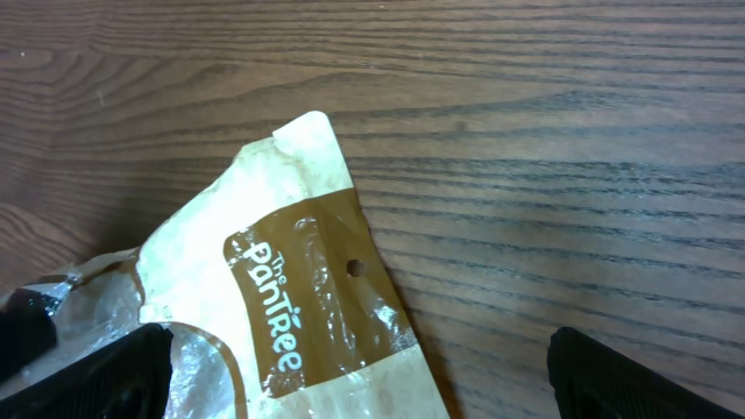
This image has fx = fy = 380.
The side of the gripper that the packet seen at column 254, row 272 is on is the left.
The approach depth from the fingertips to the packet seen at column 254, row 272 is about 6 centimeters.
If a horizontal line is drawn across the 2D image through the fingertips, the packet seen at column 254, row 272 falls above it.
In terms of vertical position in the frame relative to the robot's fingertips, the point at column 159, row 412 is further down.
